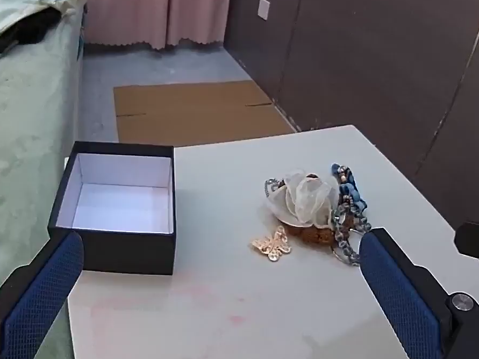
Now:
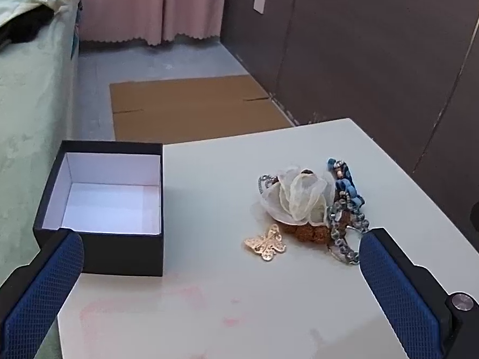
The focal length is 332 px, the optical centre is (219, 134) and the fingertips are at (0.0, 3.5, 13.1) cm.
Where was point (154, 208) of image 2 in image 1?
[164, 208]
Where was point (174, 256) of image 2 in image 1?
[183, 255]
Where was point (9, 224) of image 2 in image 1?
[19, 223]
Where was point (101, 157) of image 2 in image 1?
[112, 159]
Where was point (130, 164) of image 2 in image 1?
[141, 165]
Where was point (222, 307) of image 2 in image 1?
[228, 305]
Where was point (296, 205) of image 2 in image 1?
[302, 208]
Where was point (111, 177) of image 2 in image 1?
[121, 178]
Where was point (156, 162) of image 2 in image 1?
[166, 164]
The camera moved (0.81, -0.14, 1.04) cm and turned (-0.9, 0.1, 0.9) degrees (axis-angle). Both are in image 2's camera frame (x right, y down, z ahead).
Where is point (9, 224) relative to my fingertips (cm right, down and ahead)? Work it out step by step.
Same point in image 1: (19, 223)
Lens distortion: too large to triangulate
Depth ≈ 27.9 cm
Right of the camera ≈ -21.3 cm
Down from the camera ≈ 9.1 cm
From the fingertips = (right, down, depth) − fingertips = (-21.3, 9.1, 27.9) − (0.0, 3.5, 13.1) = (-21.3, 5.6, 14.8) cm
Is that point where the fingertips would close? no
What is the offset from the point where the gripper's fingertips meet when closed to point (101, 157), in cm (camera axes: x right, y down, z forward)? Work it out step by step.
Same point in image 1: (112, 159)
Lens distortion: too large to triangulate
Depth ≈ 31.8 cm
Right of the camera ≈ -11.9 cm
Down from the camera ≈ 2.3 cm
From the fingertips = (right, down, depth) − fingertips = (-11.9, 2.3, 31.8) − (0.0, 3.5, 13.1) = (-11.9, -1.2, 18.7) cm
Is that point where the fingertips would close? no
